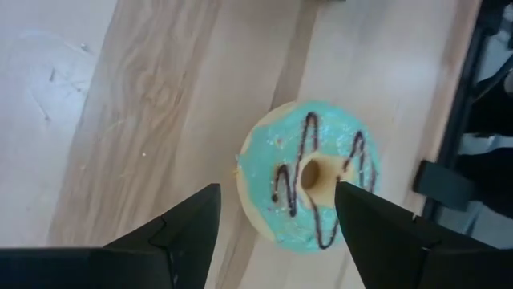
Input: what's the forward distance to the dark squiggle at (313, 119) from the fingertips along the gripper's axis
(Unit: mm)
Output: 35 mm
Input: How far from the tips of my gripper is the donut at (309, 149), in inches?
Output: 1.4 in
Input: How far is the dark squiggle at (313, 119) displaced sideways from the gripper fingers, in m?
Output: 0.018 m to the right
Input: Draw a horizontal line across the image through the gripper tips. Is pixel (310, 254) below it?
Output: yes
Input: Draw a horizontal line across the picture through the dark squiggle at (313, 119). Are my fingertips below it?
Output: yes
